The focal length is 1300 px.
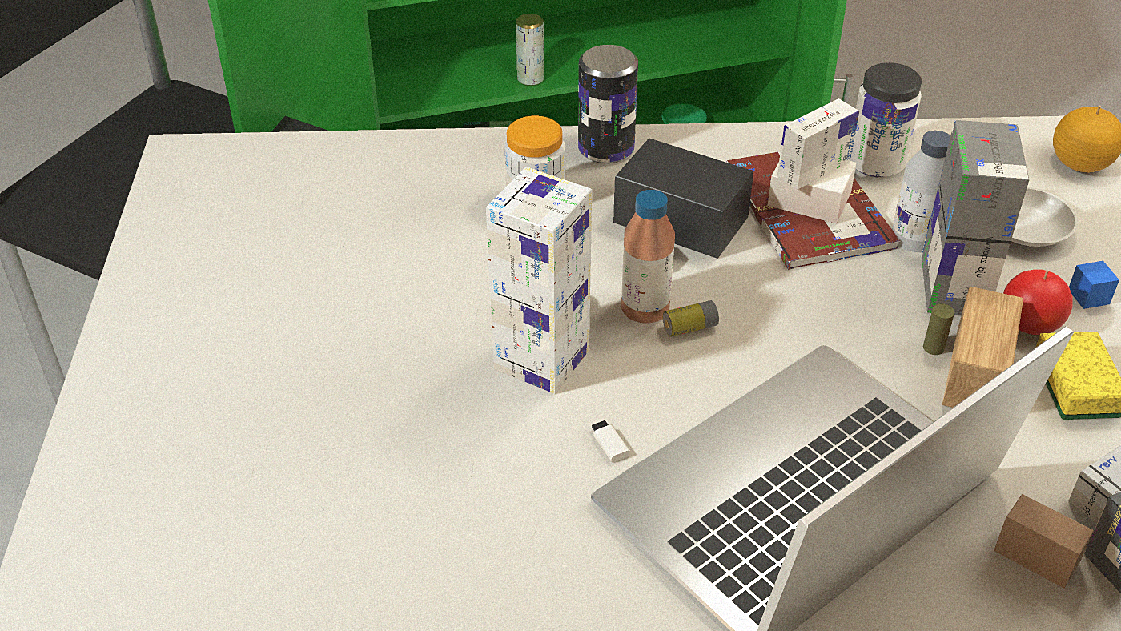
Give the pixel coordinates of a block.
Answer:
[1093,284]

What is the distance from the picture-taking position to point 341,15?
2239 millimetres

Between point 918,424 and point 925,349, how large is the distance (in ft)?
0.373

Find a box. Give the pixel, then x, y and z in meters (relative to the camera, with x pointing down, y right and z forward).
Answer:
(540,277), at (-0.033, -0.018, 1.142)

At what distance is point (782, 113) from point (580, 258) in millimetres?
1691

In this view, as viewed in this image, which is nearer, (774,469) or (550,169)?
(774,469)

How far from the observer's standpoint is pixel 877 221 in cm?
140.6

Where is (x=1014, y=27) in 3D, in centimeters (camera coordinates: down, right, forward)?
(-71.0, 112.1, 320.8)

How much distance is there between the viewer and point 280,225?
1.421 m

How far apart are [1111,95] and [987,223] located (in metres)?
2.000

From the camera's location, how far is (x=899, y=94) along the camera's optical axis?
1404 mm

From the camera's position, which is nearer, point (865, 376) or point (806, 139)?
point (865, 376)

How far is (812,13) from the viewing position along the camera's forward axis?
241.1 cm

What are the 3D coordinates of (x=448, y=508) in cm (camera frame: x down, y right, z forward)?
(16.8, -9.7, 113.2)

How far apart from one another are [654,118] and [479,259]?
62.75 inches

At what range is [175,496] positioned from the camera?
1.142 metres

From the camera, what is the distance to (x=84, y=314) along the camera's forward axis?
96.40 inches

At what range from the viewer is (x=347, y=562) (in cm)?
109.0

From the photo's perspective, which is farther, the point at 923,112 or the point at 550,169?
the point at 923,112
